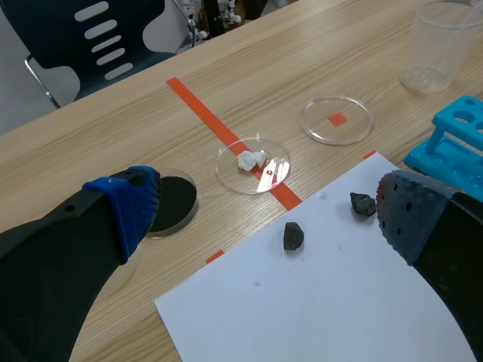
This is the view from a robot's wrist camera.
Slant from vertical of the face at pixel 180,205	86 degrees
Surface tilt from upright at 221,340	89 degrees
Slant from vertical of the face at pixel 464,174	87 degrees
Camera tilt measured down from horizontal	52 degrees
